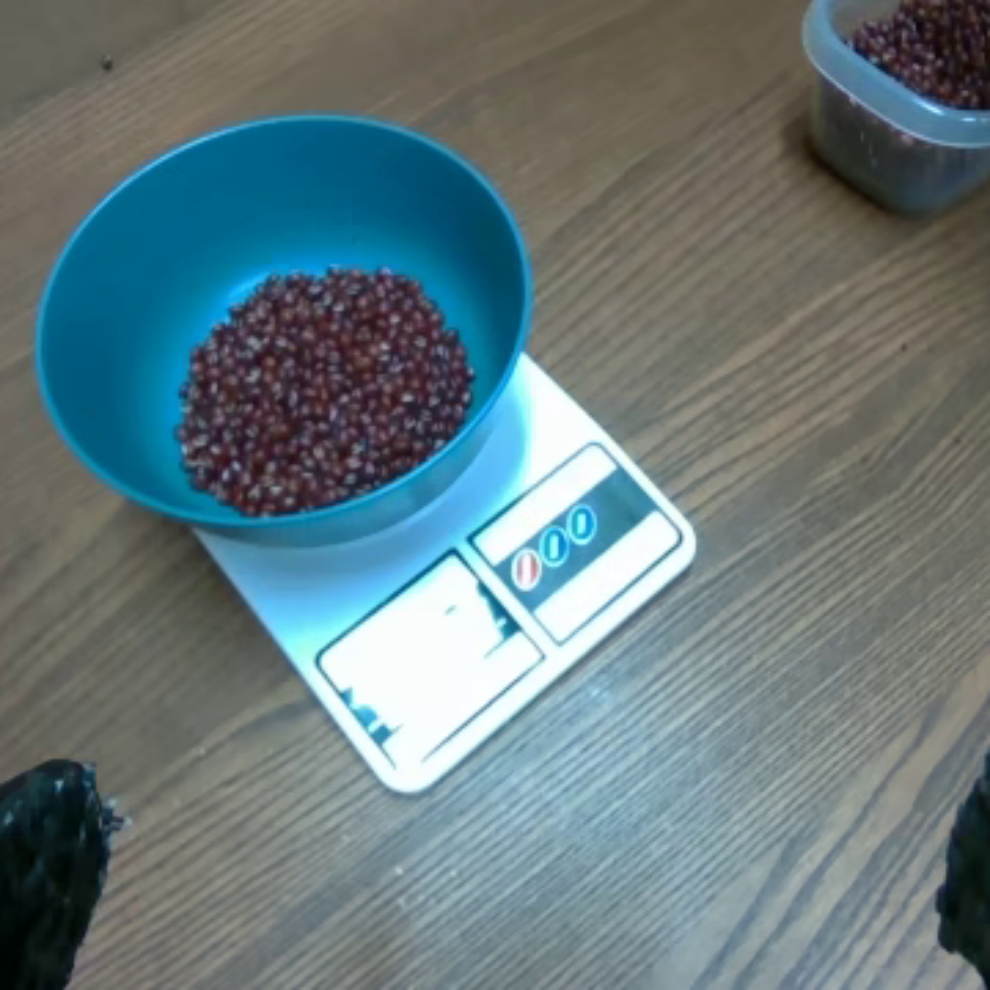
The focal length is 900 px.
> how much left or right till im lined up with the blue bowl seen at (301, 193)
A. right: 0.096 m
B. left: 0.096 m
B
> How far are the tips of the gripper jaws from the white scale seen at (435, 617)?
A. 0.146 m
B. 0.247 m
B
> Tell me the along-axis distance from the gripper's tips to the blue bowl.
A. 0.305 m
B. 0.499 m
A
